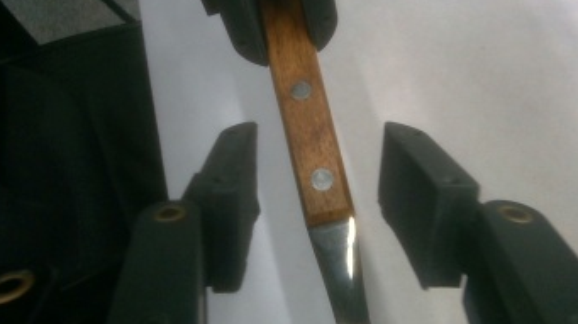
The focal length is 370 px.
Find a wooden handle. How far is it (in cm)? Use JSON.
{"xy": [317, 163], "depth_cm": 9.7}
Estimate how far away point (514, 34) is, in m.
0.16
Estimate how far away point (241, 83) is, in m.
0.16
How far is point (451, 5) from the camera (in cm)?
16.5
